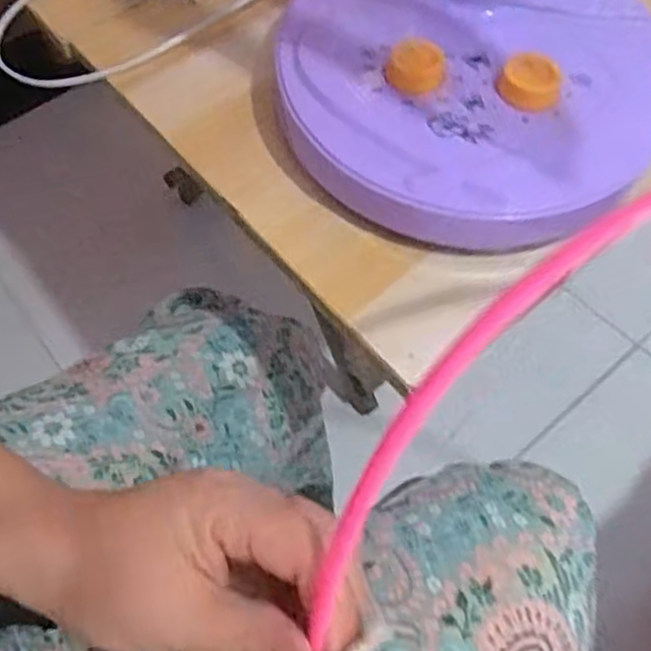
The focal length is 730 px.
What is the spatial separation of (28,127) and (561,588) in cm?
95.4

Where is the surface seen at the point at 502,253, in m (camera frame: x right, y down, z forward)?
(0.097, -0.043, 0.422)

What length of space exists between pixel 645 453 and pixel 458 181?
2.189ft

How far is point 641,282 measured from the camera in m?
1.012

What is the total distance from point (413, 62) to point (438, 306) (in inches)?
5.40

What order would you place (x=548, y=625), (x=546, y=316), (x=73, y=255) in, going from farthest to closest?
(x=73, y=255), (x=546, y=316), (x=548, y=625)

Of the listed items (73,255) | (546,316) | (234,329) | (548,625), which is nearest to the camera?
(548,625)

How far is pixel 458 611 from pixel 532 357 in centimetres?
60.7

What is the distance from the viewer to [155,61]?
1.570 feet

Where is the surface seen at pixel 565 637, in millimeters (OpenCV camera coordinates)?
(110, 142, 386)

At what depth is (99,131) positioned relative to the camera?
0.991 metres

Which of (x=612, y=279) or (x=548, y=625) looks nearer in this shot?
(x=548, y=625)

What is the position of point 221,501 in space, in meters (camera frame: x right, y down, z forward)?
(-0.037, 0.058, 0.259)

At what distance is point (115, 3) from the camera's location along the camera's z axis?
500 millimetres

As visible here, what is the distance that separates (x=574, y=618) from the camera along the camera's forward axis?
39.7cm

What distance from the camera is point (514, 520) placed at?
40.1cm

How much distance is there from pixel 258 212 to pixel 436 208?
10.8cm

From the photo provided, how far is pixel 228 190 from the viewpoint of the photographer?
445 millimetres

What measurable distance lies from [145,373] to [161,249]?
24.98 inches

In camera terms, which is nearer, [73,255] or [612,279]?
[612,279]

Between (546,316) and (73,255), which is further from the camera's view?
(73,255)

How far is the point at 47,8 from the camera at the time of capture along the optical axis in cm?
50.1

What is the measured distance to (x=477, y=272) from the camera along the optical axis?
0.414 meters
